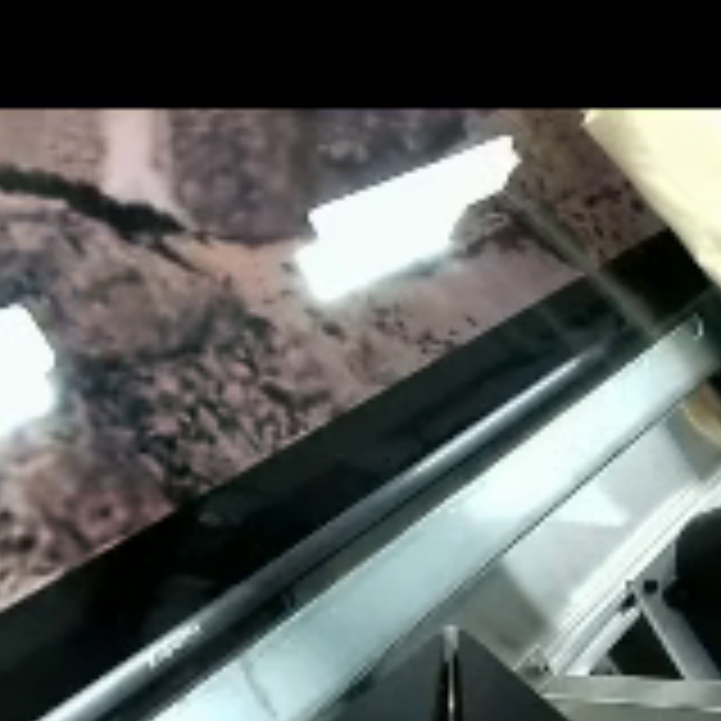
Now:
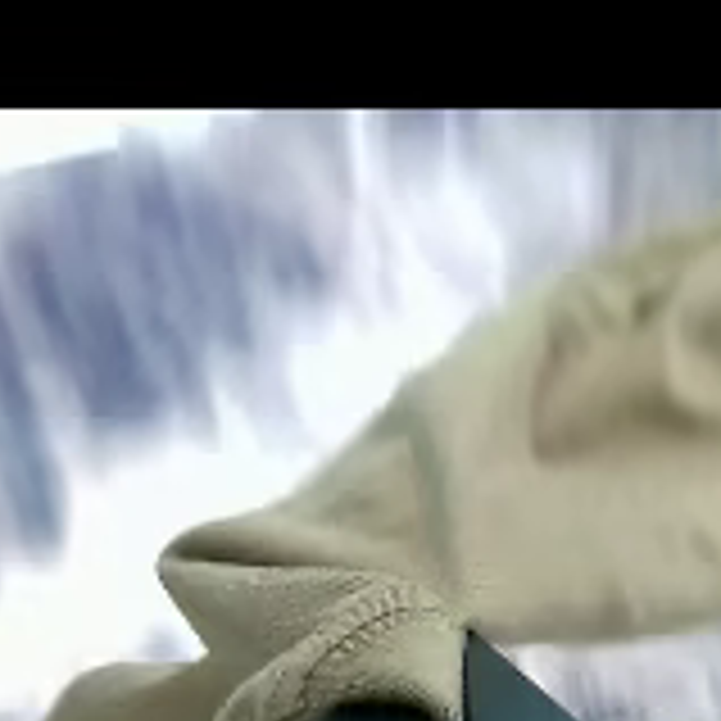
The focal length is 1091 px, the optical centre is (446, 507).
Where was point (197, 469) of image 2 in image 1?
out of view
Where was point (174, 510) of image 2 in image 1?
out of view
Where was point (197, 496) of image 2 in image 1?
out of view
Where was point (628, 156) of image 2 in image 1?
out of view
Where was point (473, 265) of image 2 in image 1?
out of view
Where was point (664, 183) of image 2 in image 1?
out of view
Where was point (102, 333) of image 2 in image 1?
out of view
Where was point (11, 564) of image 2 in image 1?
out of view
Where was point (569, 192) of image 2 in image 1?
out of view
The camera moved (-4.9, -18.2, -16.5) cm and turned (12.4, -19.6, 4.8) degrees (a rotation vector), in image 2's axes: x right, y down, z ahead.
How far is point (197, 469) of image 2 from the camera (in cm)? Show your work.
Match in image 1: out of view, so can't triangulate
Depth ≈ 71.2 cm
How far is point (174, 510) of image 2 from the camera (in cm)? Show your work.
Match in image 1: out of view, so can't triangulate
Depth ≈ 69.3 cm
